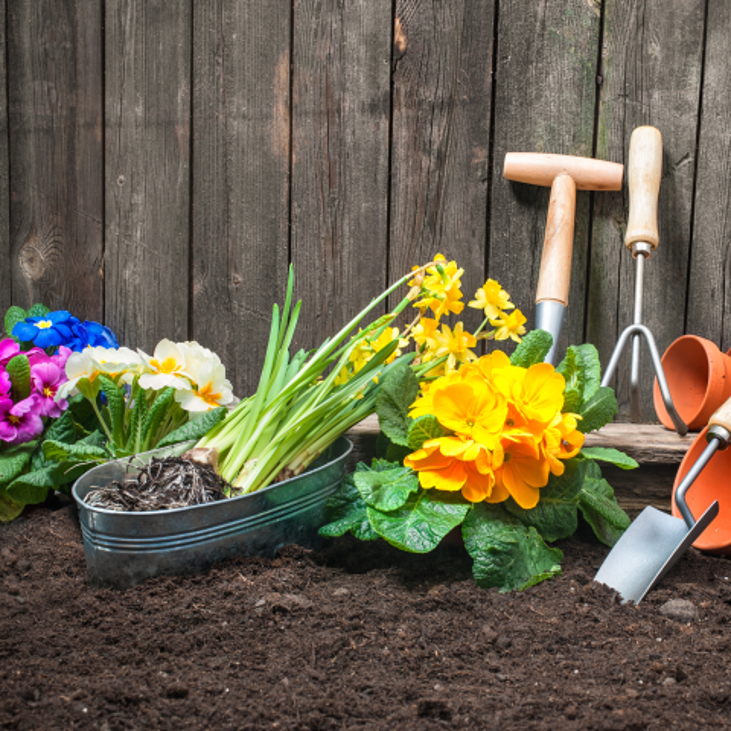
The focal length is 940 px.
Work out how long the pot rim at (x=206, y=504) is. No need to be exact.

10 inches.

